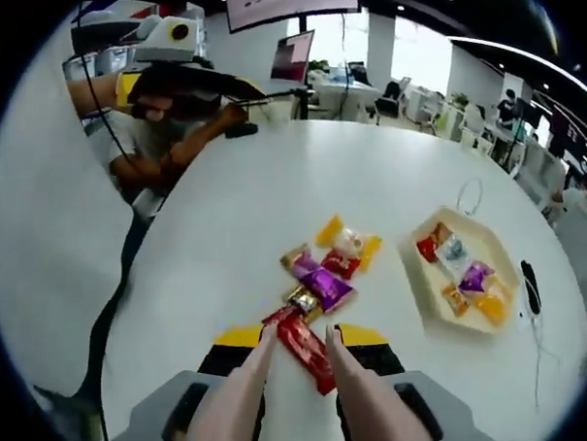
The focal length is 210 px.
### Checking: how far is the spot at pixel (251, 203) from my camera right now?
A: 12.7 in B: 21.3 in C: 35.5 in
A: 12.7 in

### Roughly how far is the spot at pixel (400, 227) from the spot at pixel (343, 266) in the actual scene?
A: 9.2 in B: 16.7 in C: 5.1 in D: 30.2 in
C: 5.1 in

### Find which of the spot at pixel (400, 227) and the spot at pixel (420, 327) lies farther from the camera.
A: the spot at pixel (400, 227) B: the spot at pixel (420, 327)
A: the spot at pixel (400, 227)

